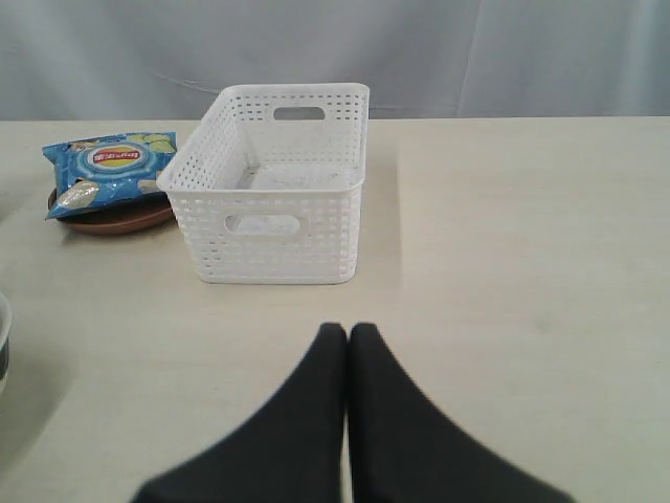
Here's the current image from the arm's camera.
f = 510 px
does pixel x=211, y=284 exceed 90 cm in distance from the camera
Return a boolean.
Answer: false
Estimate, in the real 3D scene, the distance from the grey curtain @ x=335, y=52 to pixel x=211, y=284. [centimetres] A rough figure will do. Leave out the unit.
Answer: 64
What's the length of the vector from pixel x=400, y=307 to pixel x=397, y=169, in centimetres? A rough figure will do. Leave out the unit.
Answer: 22
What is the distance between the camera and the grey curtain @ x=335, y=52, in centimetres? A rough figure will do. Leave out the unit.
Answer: 93
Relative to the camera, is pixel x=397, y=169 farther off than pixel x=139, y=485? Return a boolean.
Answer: true
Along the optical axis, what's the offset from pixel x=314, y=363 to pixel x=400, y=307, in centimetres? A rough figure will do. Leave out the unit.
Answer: 28
